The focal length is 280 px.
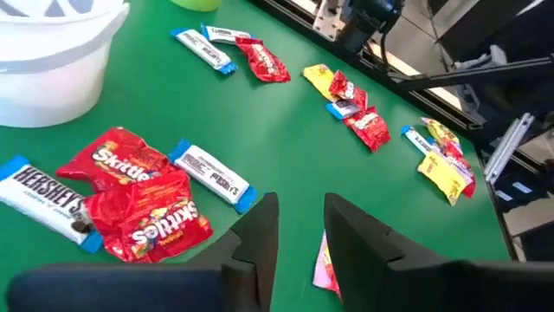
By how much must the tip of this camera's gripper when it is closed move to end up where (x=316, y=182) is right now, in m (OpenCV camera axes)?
(0.036, 0.011, 0.239)

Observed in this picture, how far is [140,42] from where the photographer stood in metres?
0.35

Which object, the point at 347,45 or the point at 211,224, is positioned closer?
the point at 211,224

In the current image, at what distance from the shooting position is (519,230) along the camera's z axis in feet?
6.83

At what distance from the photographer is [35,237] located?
0.20 m

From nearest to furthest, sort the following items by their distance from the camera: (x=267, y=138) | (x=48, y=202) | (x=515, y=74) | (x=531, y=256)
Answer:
(x=48, y=202) → (x=267, y=138) → (x=515, y=74) → (x=531, y=256)

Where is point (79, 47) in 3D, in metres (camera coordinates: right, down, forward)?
(-0.133, -0.074, 0.185)

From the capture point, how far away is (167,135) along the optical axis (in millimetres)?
292

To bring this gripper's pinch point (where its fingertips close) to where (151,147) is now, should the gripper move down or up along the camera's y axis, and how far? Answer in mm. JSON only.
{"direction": "up", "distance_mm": 29}

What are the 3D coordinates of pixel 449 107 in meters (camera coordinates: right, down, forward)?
(0.395, -0.117, 0.644)

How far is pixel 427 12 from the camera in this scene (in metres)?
4.53

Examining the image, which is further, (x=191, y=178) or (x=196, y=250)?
(x=191, y=178)

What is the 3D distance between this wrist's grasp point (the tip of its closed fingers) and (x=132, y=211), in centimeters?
17.0

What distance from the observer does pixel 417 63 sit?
9.980ft

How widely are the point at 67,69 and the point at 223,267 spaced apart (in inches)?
9.20

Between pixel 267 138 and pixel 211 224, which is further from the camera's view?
pixel 267 138

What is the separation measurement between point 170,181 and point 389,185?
0.995 feet

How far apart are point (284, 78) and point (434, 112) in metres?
0.37

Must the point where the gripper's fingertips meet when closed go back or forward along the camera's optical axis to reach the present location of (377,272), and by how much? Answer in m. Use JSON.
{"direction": "back", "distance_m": 0.047}

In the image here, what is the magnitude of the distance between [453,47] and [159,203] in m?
4.25

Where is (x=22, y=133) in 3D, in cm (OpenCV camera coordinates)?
(-21.4, -2.1, 23.2)

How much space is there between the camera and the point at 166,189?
0.24 m

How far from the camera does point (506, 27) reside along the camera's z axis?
6.467 ft

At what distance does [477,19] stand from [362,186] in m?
4.06

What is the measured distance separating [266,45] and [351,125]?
196mm

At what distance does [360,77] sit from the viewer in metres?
0.56

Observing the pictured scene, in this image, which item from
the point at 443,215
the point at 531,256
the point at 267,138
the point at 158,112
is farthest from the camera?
the point at 531,256
